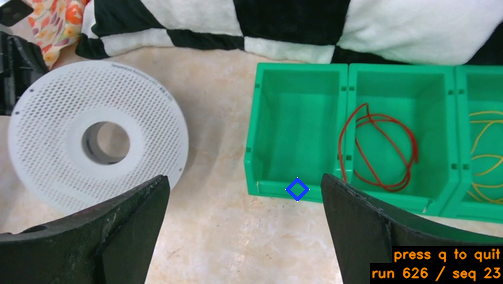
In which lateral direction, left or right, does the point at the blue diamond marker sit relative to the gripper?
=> From what I can see, right.
